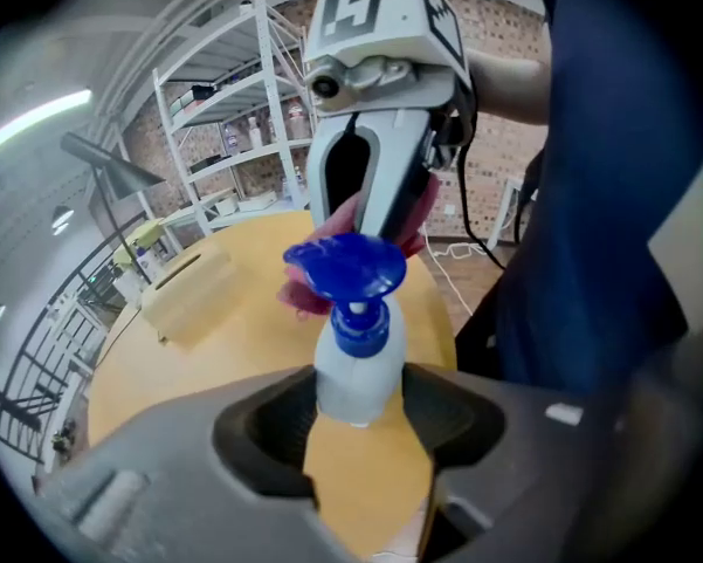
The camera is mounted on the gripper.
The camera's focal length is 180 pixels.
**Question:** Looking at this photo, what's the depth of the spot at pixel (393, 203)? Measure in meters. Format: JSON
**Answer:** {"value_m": 0.08}

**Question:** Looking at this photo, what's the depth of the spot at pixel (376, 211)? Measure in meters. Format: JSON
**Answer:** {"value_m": 0.08}

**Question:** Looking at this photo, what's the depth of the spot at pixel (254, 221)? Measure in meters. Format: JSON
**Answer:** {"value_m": 0.65}

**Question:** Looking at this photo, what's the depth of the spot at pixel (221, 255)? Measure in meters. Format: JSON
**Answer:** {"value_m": 0.34}

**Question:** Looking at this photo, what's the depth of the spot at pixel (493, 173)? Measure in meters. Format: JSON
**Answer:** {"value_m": 1.13}

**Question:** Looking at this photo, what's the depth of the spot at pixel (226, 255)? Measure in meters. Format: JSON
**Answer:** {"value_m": 0.35}

